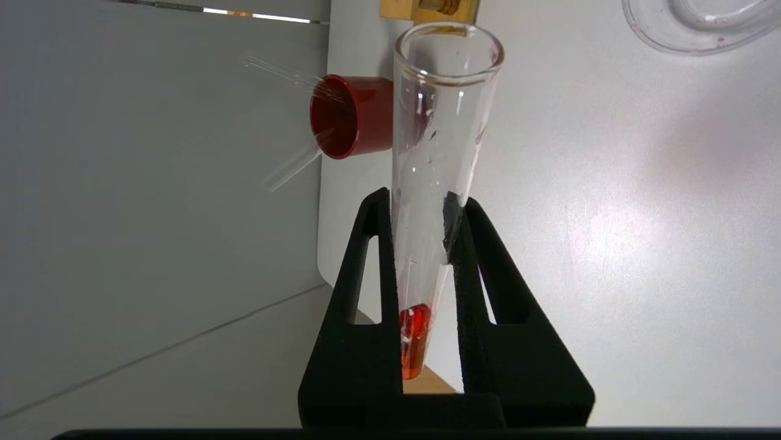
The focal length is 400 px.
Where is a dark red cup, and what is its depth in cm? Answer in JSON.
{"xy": [343, 126], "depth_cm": 42.7}
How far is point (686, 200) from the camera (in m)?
0.270
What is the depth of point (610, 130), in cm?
29.5
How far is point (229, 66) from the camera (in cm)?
44.4
